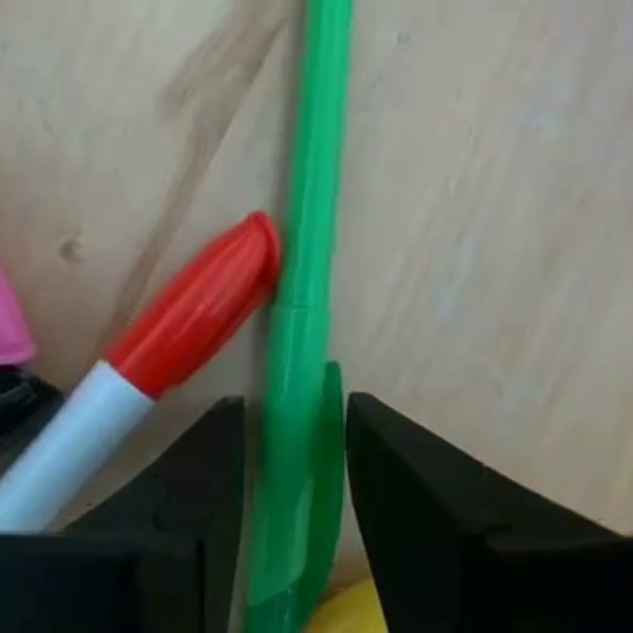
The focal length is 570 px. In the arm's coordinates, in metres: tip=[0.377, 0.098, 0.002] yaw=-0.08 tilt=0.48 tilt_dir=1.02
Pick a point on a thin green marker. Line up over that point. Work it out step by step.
Thin green marker: at (301, 264)
Where the gripper would land: (289, 413)
Gap right in the picture ~ 0.000 m
Gap up in the picture ~ 0.028 m
Picture right, in the arm's axes = (cos(yaw), sin(yaw)) = (cos(-0.08), sin(-0.08)) = (0.997, -0.080)
Picture up, in the arm's axes = (-sin(yaw), cos(yaw)) = (0.080, 0.997)
Move = gap right * picture right + gap up * picture up = 0.000 * (0.997, -0.080) + 0.028 * (0.080, 0.997) = (0.002, 0.028) m
Target = tip + move = (0.377, 0.098) + (0.002, 0.028) = (0.379, 0.126) m
Distance to move = sqrt(0.002**2 + 0.028**2) = 0.028 m
Lined up already (within 0.02 m)? 0.028 >= 0.02, so no
